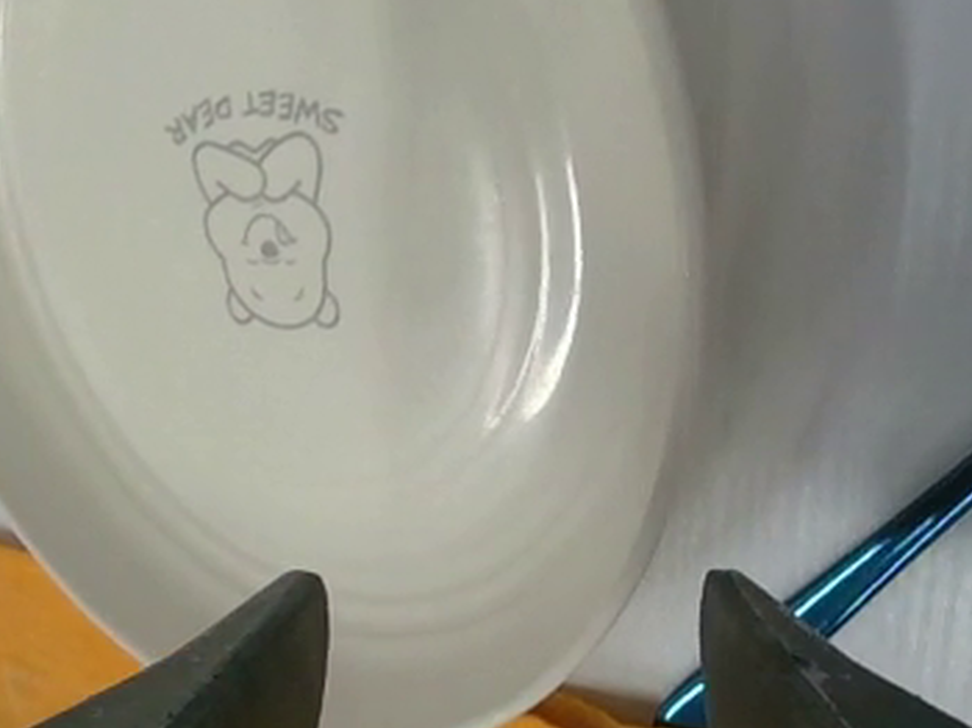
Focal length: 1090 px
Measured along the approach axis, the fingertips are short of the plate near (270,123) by 8.7 cm.
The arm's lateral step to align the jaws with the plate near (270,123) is 4.4 cm left.
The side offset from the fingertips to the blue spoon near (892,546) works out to 5.5 cm right.
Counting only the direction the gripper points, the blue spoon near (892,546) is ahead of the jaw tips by 0.8 cm.
